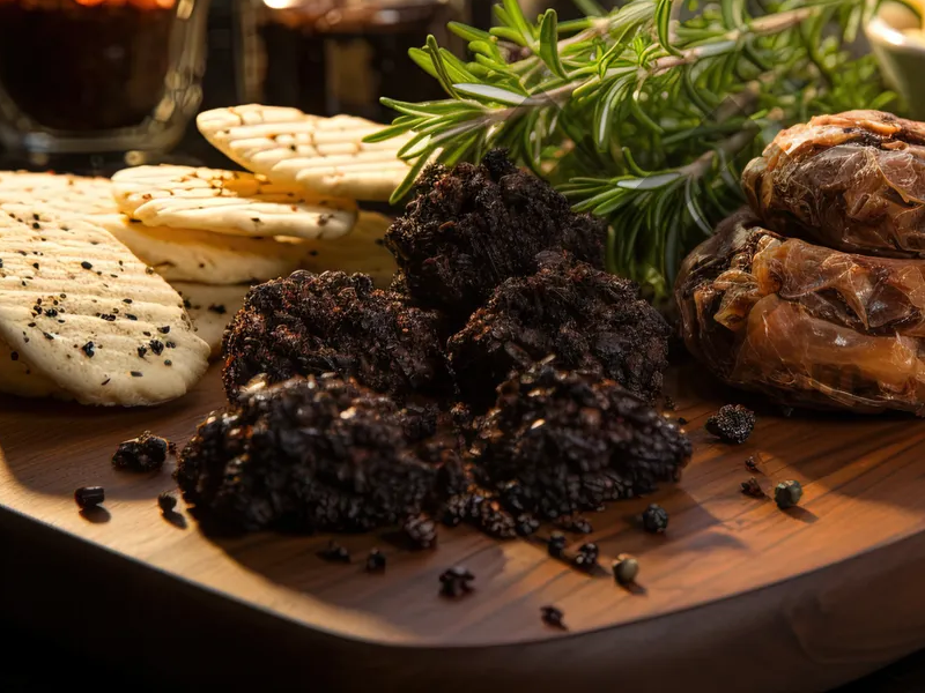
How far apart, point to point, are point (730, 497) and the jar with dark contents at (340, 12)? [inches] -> 12.5 inches
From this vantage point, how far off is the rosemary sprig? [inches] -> 24.4 inches
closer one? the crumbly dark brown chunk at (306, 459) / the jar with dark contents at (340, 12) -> The crumbly dark brown chunk
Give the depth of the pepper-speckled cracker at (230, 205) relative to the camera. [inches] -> 23.1 inches
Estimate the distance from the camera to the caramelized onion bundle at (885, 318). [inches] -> 21.4 inches
